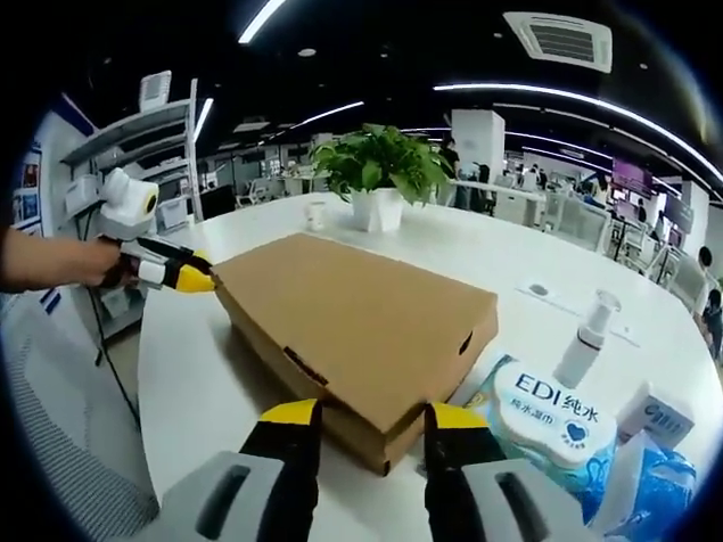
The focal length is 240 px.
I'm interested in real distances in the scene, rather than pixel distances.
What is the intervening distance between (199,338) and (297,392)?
235 mm

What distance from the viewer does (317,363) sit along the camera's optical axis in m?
0.118

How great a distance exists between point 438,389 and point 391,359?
0.032 metres

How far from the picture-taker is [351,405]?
9.5 centimetres

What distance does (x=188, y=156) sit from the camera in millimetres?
1504

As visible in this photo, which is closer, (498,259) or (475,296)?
(475,296)

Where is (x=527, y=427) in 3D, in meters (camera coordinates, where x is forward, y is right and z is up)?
(0.093, 0.097, -0.090)

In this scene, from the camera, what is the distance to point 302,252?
0.262 meters

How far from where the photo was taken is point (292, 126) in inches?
220.06

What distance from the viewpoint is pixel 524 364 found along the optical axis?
14.4cm

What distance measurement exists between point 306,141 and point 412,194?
6.912 meters

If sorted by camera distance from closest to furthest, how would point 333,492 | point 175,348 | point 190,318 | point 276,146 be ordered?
point 333,492 < point 175,348 < point 190,318 < point 276,146

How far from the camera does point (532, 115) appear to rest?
11.857 ft

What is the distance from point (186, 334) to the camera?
28.4 cm

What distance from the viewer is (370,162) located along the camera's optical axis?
53.5 cm

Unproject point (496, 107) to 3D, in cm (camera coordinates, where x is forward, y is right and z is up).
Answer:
(383.2, 293.3, 376.7)

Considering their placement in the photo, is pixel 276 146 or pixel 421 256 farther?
pixel 276 146

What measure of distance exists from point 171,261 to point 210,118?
5.810 meters

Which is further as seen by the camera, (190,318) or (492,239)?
(492,239)

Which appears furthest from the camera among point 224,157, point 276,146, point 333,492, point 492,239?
point 276,146

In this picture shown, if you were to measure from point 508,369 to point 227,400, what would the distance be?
259 mm

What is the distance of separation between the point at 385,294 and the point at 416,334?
47 millimetres

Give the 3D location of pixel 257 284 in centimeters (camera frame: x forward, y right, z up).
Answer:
(20.2, -9.3, -1.0)
